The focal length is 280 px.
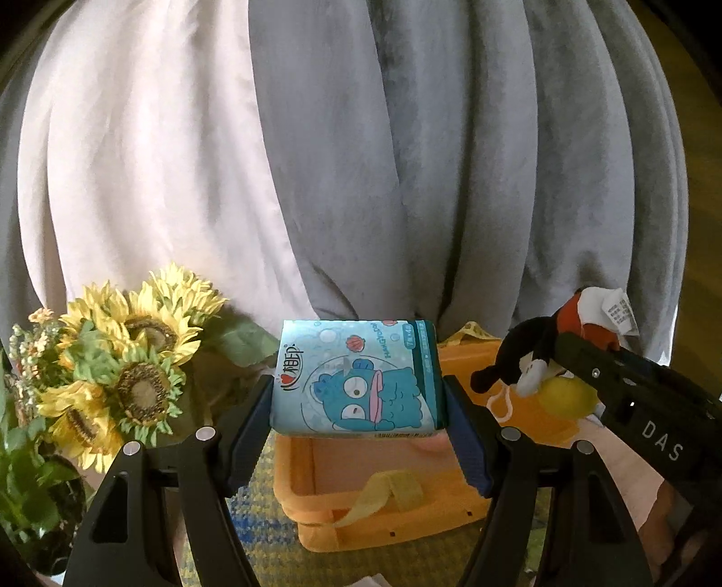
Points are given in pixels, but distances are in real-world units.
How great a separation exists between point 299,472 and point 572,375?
0.218 meters

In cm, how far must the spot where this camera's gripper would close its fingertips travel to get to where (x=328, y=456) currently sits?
25.9

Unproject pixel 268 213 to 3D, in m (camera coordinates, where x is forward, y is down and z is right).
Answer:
(0.355, -0.130, -0.123)

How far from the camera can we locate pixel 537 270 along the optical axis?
1.260 ft

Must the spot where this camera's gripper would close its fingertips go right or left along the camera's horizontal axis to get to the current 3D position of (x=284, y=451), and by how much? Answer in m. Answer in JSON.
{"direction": "left", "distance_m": 0.059}

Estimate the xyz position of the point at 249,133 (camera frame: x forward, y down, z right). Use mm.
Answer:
(292, -226, -141)

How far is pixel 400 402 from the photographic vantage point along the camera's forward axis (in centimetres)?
10.0

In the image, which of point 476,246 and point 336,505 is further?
point 476,246

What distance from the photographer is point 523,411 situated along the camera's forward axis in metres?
0.270

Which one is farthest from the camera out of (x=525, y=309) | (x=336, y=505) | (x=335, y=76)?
(x=525, y=309)

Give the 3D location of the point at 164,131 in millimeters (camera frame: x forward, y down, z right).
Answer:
(215, -204, -225)

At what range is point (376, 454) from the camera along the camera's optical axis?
333 mm

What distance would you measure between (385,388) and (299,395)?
0.034m

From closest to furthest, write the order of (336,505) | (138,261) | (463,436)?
(463,436)
(336,505)
(138,261)

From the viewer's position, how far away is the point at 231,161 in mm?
289

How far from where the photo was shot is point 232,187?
29.8cm

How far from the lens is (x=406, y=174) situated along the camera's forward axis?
11.05 inches

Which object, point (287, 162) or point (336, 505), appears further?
point (287, 162)

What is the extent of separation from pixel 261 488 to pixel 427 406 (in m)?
0.305

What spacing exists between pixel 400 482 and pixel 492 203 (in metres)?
0.305

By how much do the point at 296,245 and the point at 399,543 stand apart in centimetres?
40.7

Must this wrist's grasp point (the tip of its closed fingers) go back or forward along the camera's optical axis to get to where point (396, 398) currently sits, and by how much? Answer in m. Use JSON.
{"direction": "back", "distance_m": 0.030}

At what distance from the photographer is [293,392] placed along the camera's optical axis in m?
0.104

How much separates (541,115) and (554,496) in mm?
457

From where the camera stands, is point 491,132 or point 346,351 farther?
point 491,132

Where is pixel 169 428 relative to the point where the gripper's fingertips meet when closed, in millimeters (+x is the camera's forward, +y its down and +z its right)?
(18, 50, -132)

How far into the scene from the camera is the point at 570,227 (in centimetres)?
30.3
